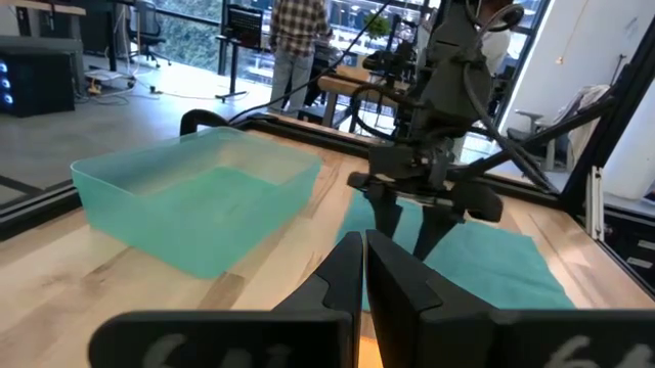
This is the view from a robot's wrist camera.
Q1. From the hand camera, give the turquoise towel seen at <485, 257>'s vertical offset from the gripper centerline. Use a full sentence.
A1. Aligning the fingers with the turquoise towel seen at <485, 257>, as seen in the wrist camera, takes a vertical move of 19.9 cm down.

Q2. What distance along the pointing axis separates the jaws from the turquoise towel seen at <485, 257>? Use a full sentence.
A2. The approach depth from the fingertips to the turquoise towel seen at <485, 257> is about 31.3 cm.

Q3. Would a move to the left bring the gripper in line with the turquoise towel seen at <485, 257>?
A3. no

